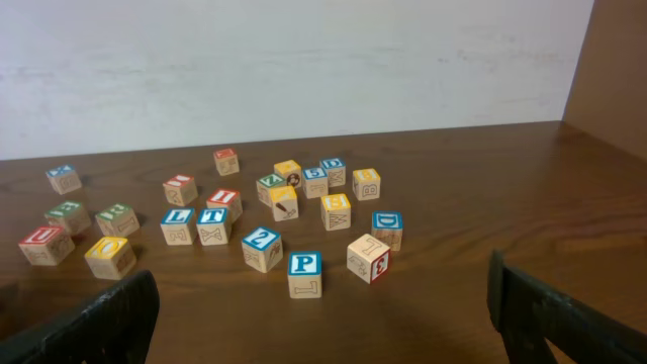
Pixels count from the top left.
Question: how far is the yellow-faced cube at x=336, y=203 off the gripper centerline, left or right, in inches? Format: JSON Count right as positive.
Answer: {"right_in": 0.6}

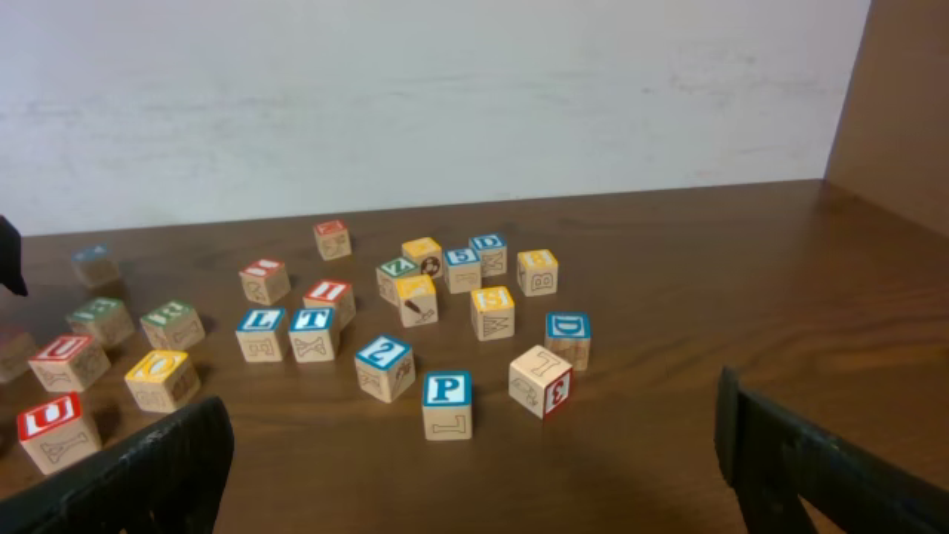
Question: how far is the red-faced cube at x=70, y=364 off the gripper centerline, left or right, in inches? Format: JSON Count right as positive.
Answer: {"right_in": -11.2}

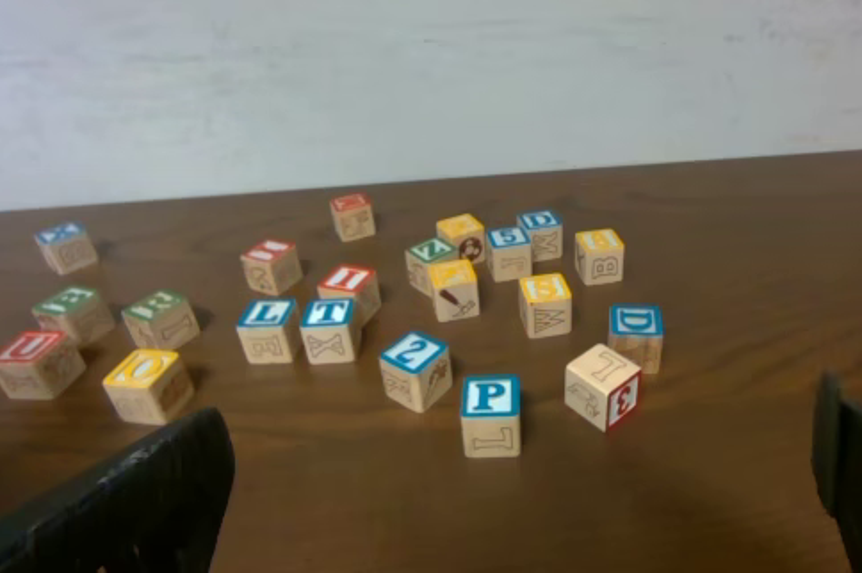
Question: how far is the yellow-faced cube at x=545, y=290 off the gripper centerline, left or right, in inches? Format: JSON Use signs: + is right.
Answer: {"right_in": 0.6}

